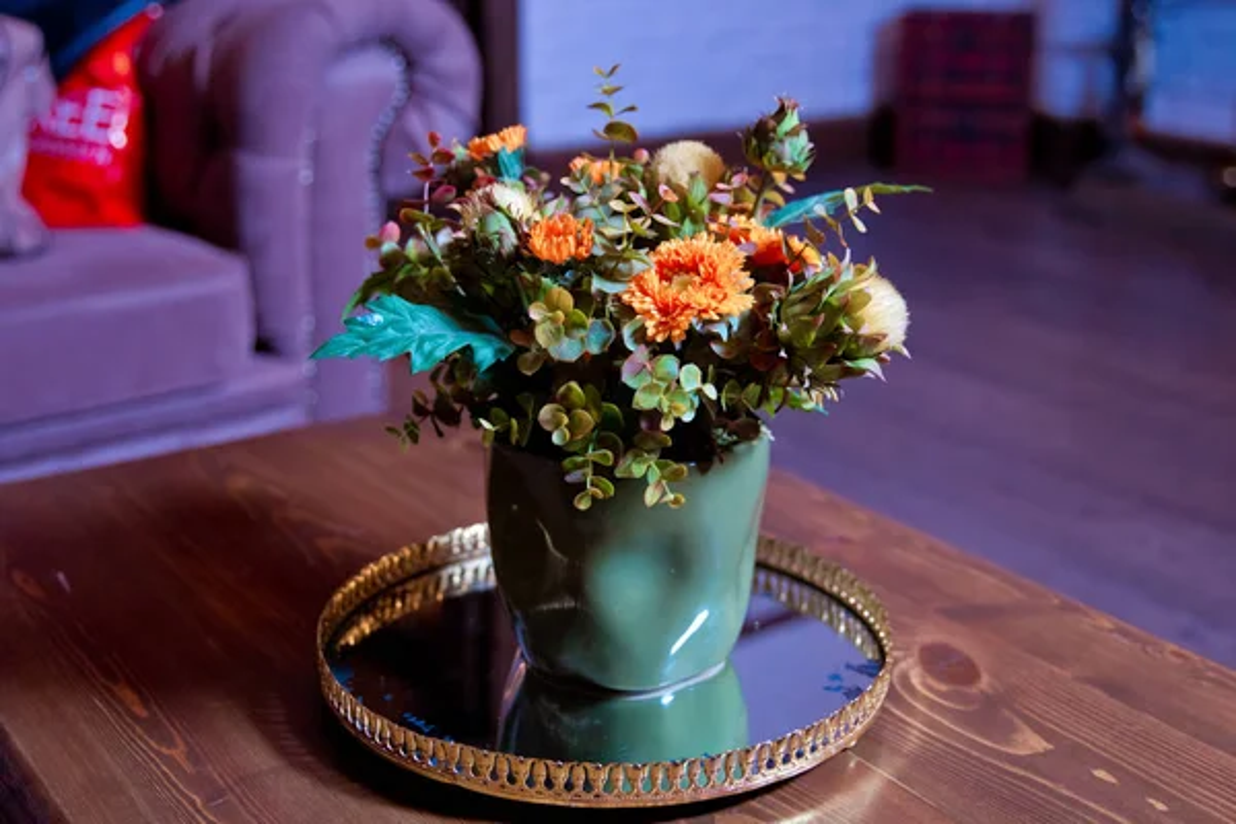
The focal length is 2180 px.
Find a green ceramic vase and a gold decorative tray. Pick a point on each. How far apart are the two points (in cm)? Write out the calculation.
Green ceramic vase: pixel (625, 569), depth ≈ 113.5 cm
Gold decorative tray: pixel (487, 713), depth ≈ 117.6 cm
Offset across the image ≈ 11.0 cm
Depth offset = 117.6 - 113.5 = 4.1 cm
Straight-line distance = √(offset across the image² + depth offset²) = √(11.0² + 4.1²) = 11.7 cm
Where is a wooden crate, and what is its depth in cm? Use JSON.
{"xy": [965, 93], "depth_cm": 479.4}
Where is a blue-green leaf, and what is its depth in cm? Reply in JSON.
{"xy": [410, 336], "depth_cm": 108.2}
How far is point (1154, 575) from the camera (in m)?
2.189
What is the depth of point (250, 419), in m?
2.230
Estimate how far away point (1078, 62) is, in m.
4.824
